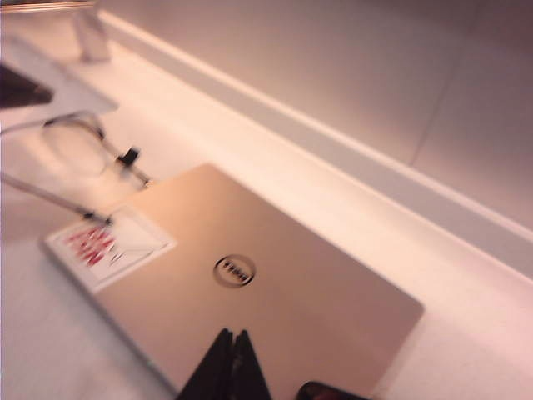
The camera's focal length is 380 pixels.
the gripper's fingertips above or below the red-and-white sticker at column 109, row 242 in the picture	below
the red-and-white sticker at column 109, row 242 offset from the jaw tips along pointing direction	238 millimeters
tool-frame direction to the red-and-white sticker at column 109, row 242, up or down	down
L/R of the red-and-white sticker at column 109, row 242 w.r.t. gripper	left
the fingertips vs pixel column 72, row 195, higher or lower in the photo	lower
